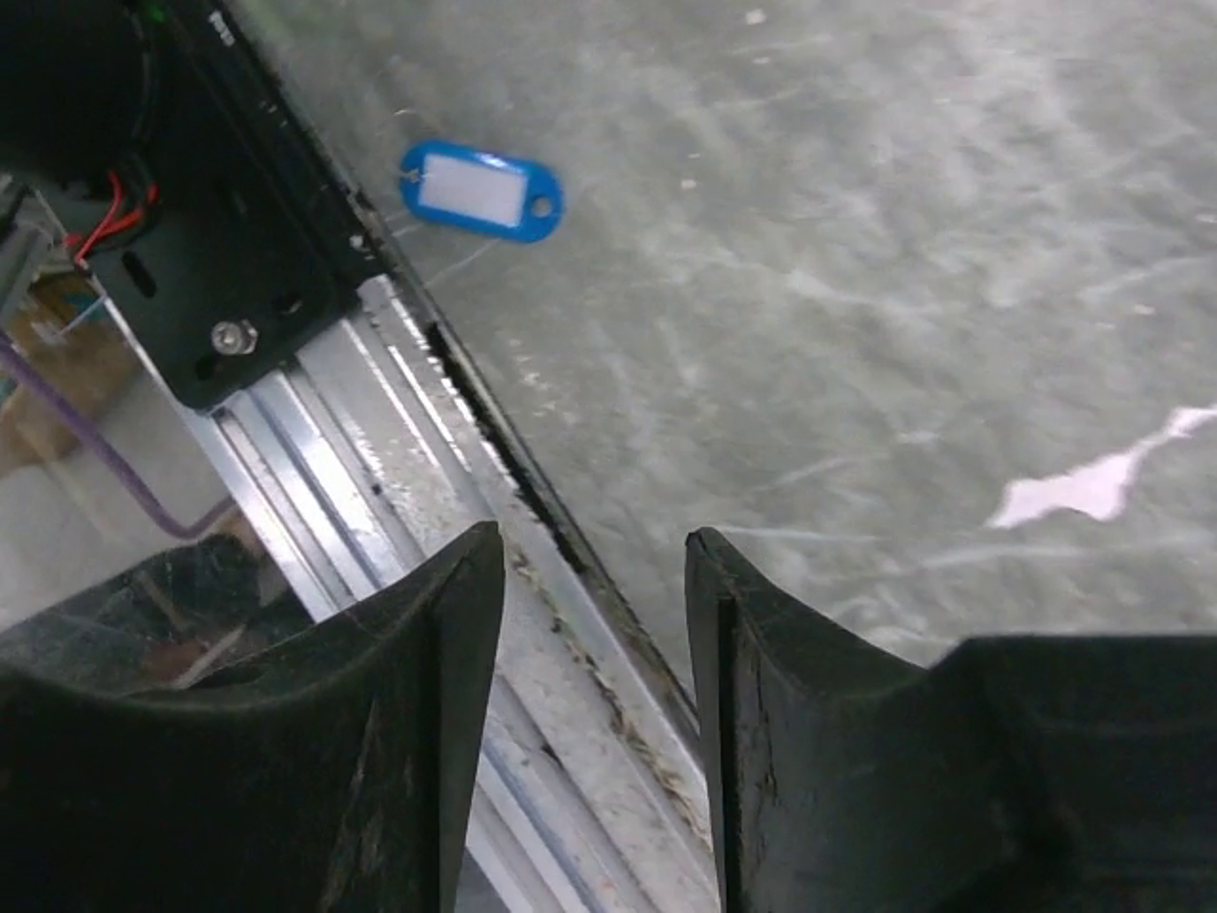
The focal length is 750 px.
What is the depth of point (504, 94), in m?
0.210
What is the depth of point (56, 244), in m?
0.233
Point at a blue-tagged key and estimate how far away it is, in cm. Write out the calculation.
Position in the image: (453, 185)
Endpoints: (401, 173), (562, 209)
Size in the image = √((562 − 401)² + (209 − 173)²) = 165 px
Real size ≈ 4.8 cm
Distance from the camera = focal length × real size ÷ size in the image = 750 × 4.8 ÷ 165 = 21.8 cm
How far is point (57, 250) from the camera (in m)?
0.235
